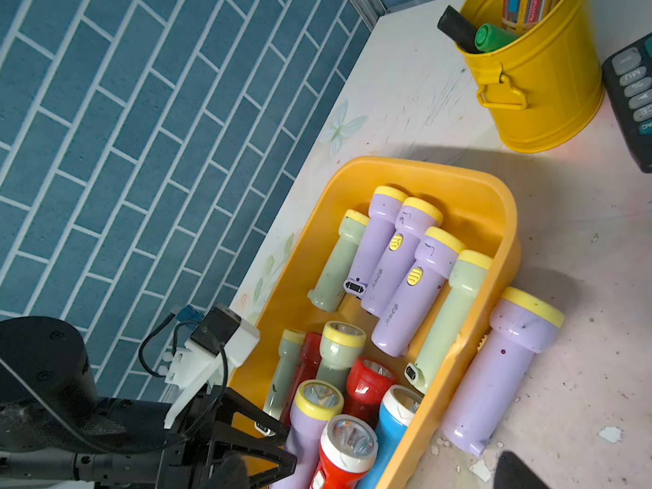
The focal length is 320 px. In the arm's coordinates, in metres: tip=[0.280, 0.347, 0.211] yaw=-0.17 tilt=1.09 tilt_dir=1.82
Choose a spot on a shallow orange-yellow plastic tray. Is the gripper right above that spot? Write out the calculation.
Shallow orange-yellow plastic tray: at (475, 200)
Spot straight below the gripper: (533, 466)
Error right in the picture ≈ 0.009 m, ignoring height (the point only appears left of the landing spot because of the viewpoint)
Error up in the picture ≈ 0.197 m
Picture right, in the arm's axes = (cos(yaw), sin(yaw)) = (cos(-0.17), sin(-0.17)) = (0.986, -0.169)
Picture up, in the arm's axes = (-sin(yaw), cos(yaw)) = (0.169, 0.986)
Move = error right × picture right + error up × picture up = 0.009 × (0.986, -0.169) + 0.197 × (0.169, 0.986) = (0.042, 0.193) m
New position = tip + move = (0.280, 0.347) + (0.042, 0.193) = (0.322, 0.540) m
Length of the move = √(0.042² + 0.193²) = 0.198 m
Lined up (within 0.02 m)? 0.198 ≥ 0.02, so no
